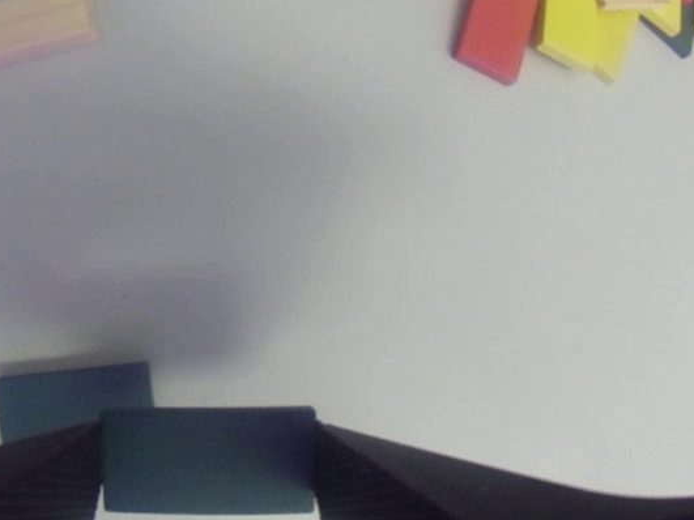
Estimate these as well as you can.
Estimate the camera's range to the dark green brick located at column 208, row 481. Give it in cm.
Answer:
roughly 13.6 cm
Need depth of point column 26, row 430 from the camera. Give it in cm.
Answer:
roughly 13.3 cm
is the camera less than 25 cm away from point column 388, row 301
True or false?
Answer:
true
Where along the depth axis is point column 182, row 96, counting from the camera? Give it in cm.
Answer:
roughly 15.9 cm
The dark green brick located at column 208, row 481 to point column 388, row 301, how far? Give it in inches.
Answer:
roughly 2.7 in
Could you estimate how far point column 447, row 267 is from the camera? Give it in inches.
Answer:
roughly 6.8 in
